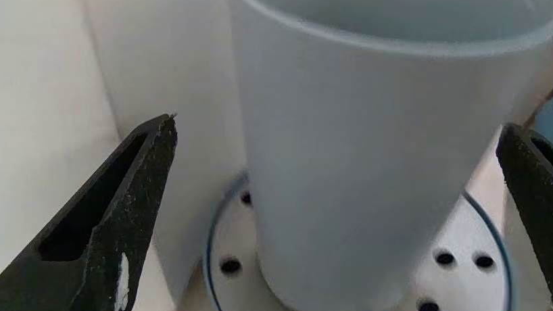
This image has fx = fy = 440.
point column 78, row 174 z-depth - 0.142m
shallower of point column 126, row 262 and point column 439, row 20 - Point column 126, row 262
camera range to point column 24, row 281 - 0.078m
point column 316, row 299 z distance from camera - 0.157m
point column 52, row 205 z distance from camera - 0.148m
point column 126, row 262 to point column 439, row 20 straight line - 0.119m
